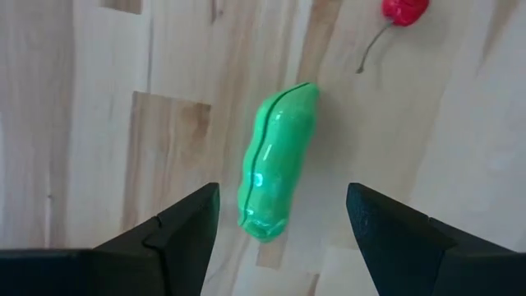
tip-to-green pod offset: left by 0.3 centimetres, up by 0.5 centimetres, forward by 2.7 centimetres
